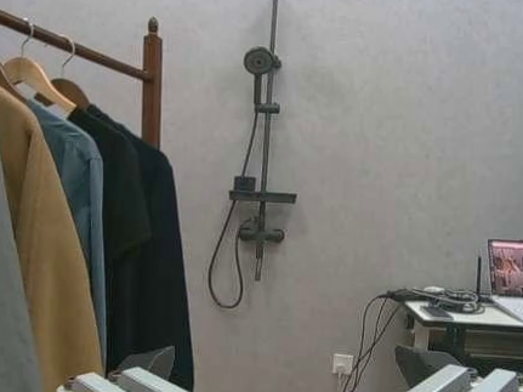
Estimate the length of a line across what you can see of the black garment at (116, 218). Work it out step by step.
Real size ≈ 41.8 cm
Edge pixels: (101, 121), (134, 332)
Size in the image = √((134 − 101)² + (332 − 121)²) = 214 px
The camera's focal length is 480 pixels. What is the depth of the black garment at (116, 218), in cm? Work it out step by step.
Depth = focal length × real size / size in the image = 480 × 41.8 / 214 = 93.8 cm
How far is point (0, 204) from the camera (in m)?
0.574
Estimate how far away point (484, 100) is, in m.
1.987
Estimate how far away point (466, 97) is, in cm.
198.9
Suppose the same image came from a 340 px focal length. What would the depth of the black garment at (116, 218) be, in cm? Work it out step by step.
Depth = focal length × real size / size in the image = 340 × 41.8 / 214 = 66.4 cm
